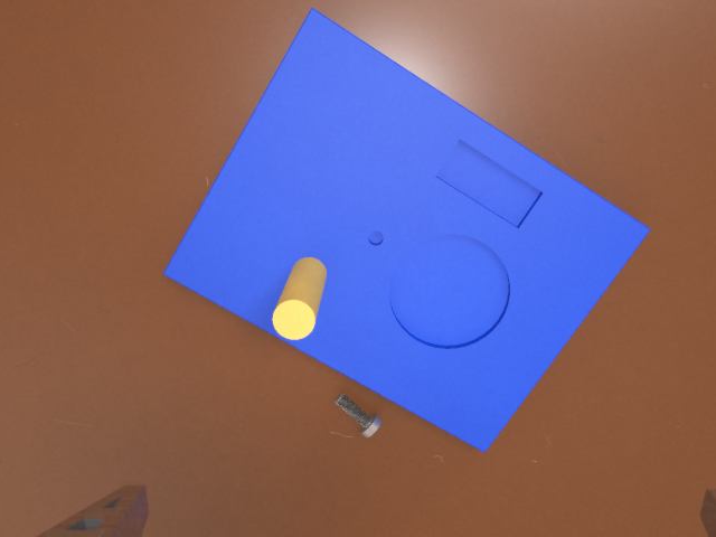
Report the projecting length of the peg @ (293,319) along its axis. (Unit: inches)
about 2.1 inches
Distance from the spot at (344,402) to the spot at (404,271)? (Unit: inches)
about 2.6 inches
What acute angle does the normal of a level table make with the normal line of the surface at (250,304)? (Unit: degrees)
about 0°
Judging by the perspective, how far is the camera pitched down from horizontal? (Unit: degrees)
about 73°
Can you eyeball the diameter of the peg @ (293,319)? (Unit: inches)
about 0.6 inches
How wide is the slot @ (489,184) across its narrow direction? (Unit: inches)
about 0.7 inches
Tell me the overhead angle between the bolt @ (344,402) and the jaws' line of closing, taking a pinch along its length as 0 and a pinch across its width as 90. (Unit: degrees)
about 43°
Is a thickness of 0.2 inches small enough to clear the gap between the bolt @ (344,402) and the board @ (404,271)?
yep
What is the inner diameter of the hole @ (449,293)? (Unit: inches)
about 2.0 inches
